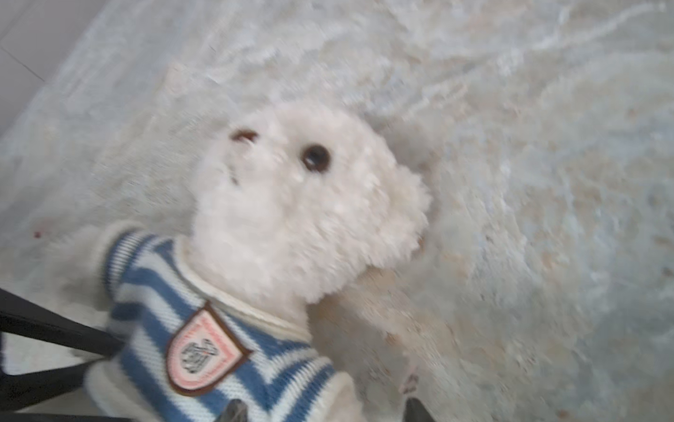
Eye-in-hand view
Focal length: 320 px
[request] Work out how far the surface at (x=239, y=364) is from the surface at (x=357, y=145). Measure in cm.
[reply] It comes to 12.1 cm.
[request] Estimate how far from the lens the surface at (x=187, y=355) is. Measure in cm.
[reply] 14.6 cm or so.
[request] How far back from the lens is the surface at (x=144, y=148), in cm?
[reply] About 33.8 cm from the camera.
